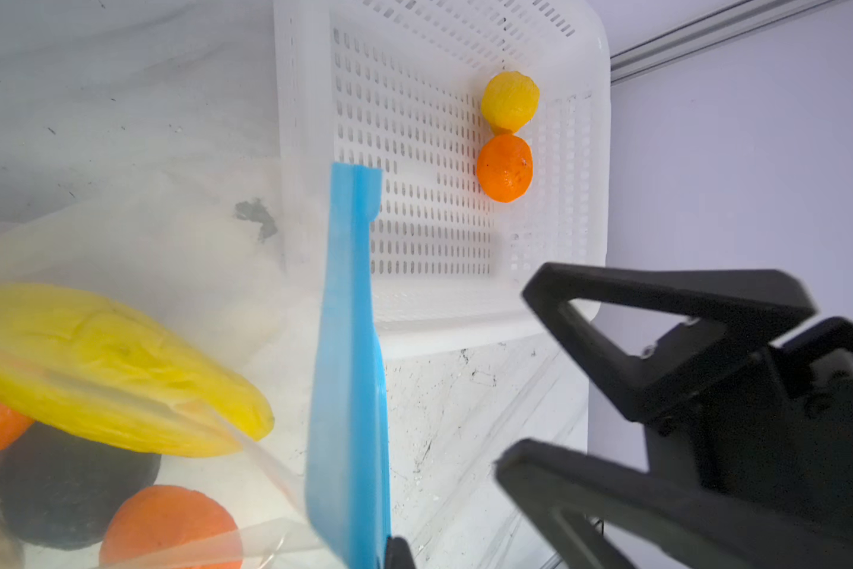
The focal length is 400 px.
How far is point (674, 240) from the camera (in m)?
0.628
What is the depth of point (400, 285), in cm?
36.5
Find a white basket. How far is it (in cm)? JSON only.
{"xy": [389, 54], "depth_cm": 34.3}
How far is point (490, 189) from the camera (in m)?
0.417
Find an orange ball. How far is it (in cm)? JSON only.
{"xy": [504, 168], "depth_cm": 40.1}
